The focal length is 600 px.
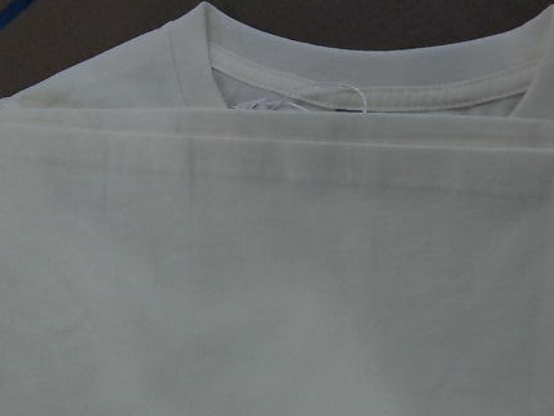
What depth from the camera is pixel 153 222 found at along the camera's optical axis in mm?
305

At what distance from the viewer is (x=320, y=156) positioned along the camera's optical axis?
27.4cm

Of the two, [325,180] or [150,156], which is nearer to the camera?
[325,180]

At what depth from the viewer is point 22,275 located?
337 mm

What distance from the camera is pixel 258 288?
289 millimetres

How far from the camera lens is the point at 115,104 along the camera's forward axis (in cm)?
32.2

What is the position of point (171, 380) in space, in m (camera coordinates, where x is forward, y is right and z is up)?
(0.302, -0.052, -0.085)

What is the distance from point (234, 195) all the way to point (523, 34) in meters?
0.149

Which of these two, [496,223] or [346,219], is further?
[346,219]

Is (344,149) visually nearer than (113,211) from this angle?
Yes

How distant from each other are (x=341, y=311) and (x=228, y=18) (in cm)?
15.4

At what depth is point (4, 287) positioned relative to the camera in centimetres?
34.2

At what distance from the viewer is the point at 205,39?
304 millimetres

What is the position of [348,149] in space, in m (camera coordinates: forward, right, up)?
(0.270, 0.033, 0.026)

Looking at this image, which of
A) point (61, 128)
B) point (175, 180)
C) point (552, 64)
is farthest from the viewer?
point (61, 128)

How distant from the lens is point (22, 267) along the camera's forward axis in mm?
337

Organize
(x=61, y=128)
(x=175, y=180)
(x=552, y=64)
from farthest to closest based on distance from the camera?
(x=61, y=128)
(x=175, y=180)
(x=552, y=64)

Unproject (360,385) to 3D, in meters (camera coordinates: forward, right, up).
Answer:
(0.268, 0.037, -0.079)

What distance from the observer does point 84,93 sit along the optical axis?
330mm

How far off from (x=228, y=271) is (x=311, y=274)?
0.042 meters

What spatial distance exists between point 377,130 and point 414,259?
0.198 ft

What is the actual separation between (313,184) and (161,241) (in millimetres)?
84

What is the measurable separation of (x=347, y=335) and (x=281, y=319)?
0.033 m
